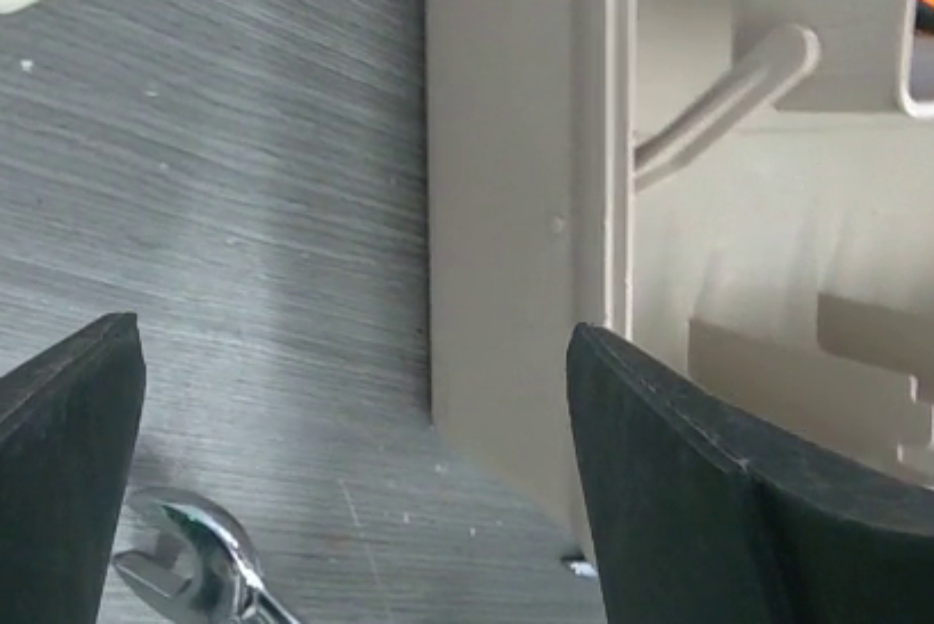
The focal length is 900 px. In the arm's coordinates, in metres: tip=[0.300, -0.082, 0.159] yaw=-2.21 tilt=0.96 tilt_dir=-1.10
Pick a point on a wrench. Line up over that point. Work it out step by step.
Wrench: at (220, 597)
Spot straight below the gripper: (101, 265)
Error right in the picture ≈ 0.034 m
Error up in the picture ≈ -0.107 m
Picture right, in the arm's axes = (cos(yaw), sin(yaw)) = (cos(-2.21), sin(-2.21)) = (-0.597, -0.803)
Picture up, in the arm's axes = (-sin(yaw), cos(yaw)) = (0.803, -0.597)
Move = error right × picture right + error up × picture up = 0.034 × (-0.597, -0.803) + (-0.107) × (0.803, -0.597) = (-0.106, 0.037) m
New position = tip + move = (0.300, -0.082) + (-0.106, 0.037) = (0.194, -0.045) m
Length of the move = √((-0.106)² + 0.037²) = 0.112 m
Lined up already (within 0.02 m)? 0.112 ≥ 0.02, so no
